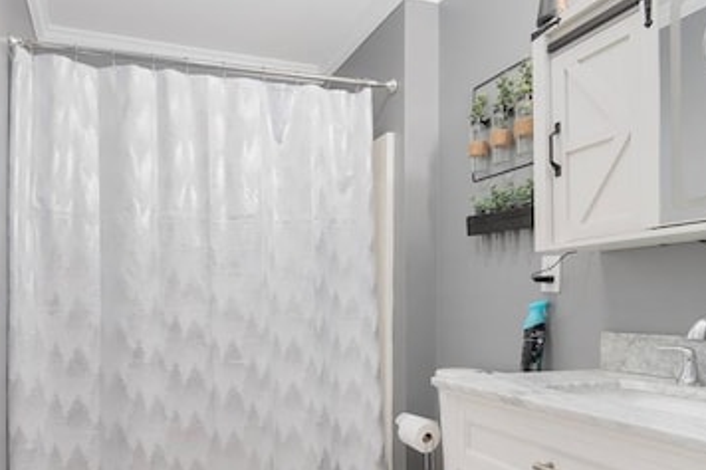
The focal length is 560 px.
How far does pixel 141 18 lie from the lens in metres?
2.53

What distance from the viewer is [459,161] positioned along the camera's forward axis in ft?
7.52

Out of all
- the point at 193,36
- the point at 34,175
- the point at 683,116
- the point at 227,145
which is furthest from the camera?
the point at 193,36

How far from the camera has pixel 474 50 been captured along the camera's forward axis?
7.35 ft

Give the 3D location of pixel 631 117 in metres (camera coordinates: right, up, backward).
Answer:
(0.63, 0.27, -1.45)

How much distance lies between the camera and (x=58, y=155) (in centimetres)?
187

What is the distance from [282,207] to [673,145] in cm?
131

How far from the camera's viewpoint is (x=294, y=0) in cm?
249

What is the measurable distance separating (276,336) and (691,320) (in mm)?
1308

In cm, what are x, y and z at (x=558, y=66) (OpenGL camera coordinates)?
(53, 45, -166)

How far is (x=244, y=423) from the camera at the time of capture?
2.09 meters

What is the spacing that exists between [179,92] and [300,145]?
522 mm

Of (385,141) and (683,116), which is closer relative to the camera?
(683,116)

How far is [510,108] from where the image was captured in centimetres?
200

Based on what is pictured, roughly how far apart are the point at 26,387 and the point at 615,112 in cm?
191

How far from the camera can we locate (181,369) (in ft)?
6.55

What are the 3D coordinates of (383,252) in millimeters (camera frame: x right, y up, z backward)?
(111, -80, -2414)

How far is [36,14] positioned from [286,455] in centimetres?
213

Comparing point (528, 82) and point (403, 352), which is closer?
point (528, 82)

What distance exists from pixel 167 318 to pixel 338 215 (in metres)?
0.80

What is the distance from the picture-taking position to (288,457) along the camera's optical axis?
2160 mm

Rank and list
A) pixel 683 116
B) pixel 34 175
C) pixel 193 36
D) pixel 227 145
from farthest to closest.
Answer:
pixel 193 36
pixel 227 145
pixel 34 175
pixel 683 116

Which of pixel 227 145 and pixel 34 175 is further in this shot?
pixel 227 145
